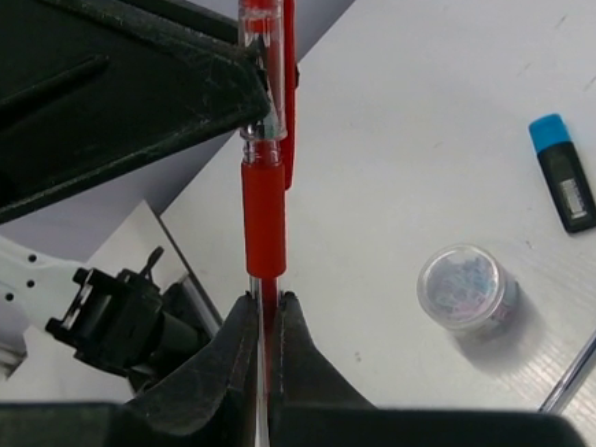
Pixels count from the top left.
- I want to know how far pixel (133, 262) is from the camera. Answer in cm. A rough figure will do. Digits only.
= 70
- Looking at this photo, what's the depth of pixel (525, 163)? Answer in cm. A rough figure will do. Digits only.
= 44
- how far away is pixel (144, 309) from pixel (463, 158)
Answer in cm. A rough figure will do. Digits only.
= 31
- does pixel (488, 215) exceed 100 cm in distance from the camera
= No
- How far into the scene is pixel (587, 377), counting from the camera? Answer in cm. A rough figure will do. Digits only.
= 34
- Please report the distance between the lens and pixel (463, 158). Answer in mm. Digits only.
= 484
